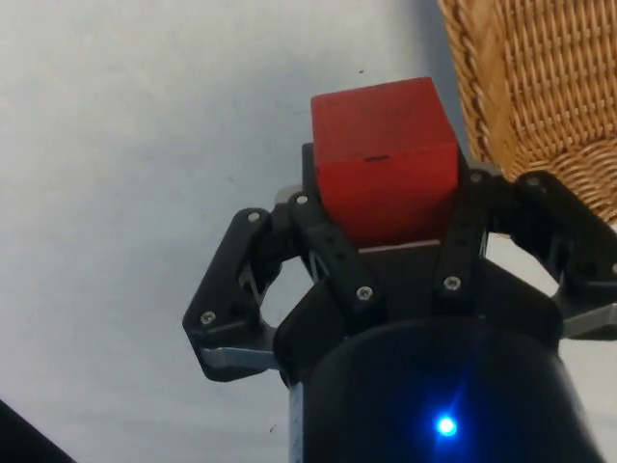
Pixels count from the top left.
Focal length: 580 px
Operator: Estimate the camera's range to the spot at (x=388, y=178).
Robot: 17.2 centimetres
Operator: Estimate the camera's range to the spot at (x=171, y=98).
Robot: 38.5 centimetres
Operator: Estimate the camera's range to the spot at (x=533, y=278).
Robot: 49.2 centimetres
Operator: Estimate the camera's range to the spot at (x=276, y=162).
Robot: 41.6 centimetres
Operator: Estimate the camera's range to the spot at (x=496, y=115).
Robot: 34.8 centimetres
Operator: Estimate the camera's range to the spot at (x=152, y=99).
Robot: 38.5 centimetres
